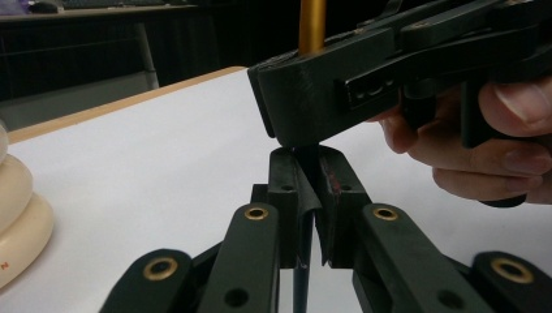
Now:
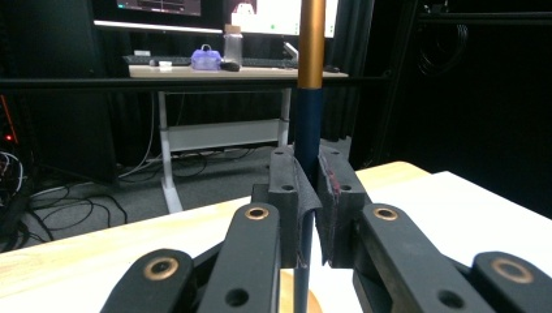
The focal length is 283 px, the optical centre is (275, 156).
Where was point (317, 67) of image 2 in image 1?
moved
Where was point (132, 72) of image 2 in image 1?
out of view
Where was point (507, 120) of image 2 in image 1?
[340, 23]
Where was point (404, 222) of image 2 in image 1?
on the gripper
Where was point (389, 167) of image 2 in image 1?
[220, 70]
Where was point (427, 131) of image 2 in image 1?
[286, 50]
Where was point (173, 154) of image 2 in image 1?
hidden
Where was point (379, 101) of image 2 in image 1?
[237, 28]
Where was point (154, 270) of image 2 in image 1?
on the gripper
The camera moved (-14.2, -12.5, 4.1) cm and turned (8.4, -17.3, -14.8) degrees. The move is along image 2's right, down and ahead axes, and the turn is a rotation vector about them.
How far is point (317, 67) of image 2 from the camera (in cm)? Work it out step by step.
Match in image 1: it moved, so can't triangulate
Estimated depth ~ 9.3 cm
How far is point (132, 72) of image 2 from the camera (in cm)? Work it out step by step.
Match in image 1: out of view, so can't triangulate
Estimated depth ~ 101.0 cm
